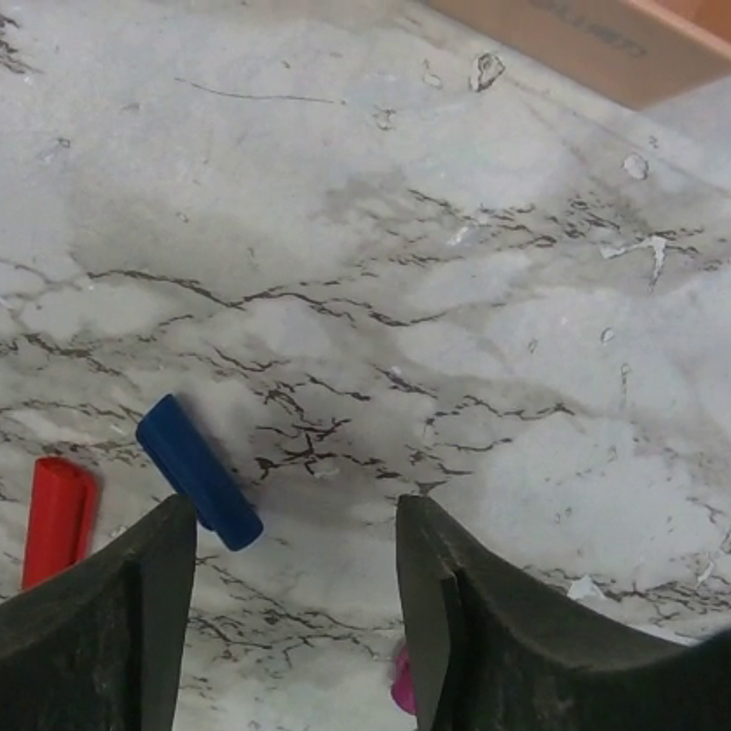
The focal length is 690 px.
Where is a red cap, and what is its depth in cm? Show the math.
Pixel: (60, 520)
Edges: (29, 522), (93, 529)
Span in pixels = √((93 - 29)² + (529 - 522)²) = 64 px
Physical span ≈ 1.5 cm
Depth = focal length × physical span / span in pixels = 690 × 1.5 / 64 = 16.2 cm
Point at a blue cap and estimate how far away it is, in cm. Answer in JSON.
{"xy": [199, 473], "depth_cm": 16.6}
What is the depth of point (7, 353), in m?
0.167
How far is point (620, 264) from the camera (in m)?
0.164
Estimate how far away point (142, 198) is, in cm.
15.9
